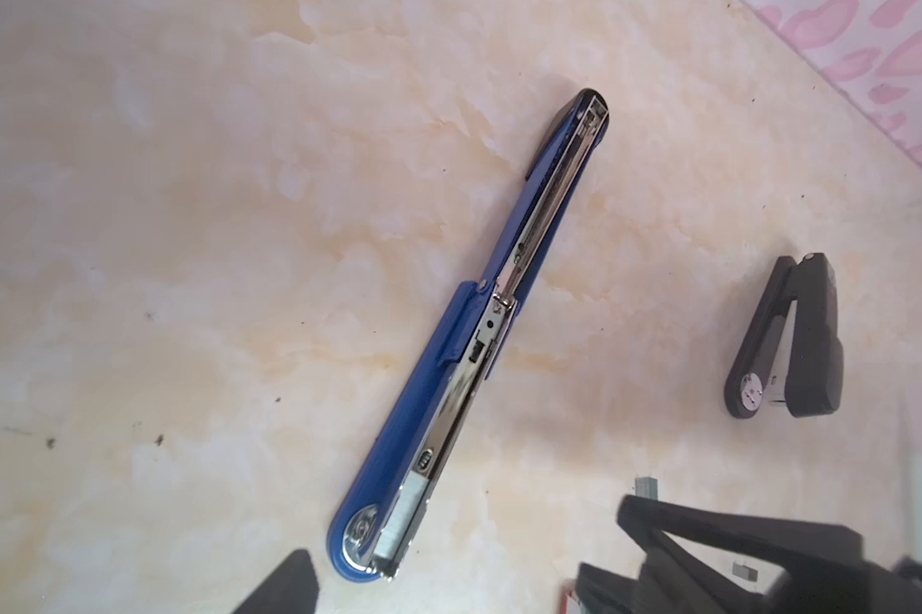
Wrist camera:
the black stapler located at 789,369 camera range (cm) = 31.0
the blue stapler located at 384,508 max extent (cm) = 28.6
width across the blue stapler located at 384,508 (cm) = 3.7
camera depth of the blue stapler located at 384,508 (cm) = 18.7
range the blue stapler located at 384,508 to the black stapler located at 789,369 (cm) = 30.5
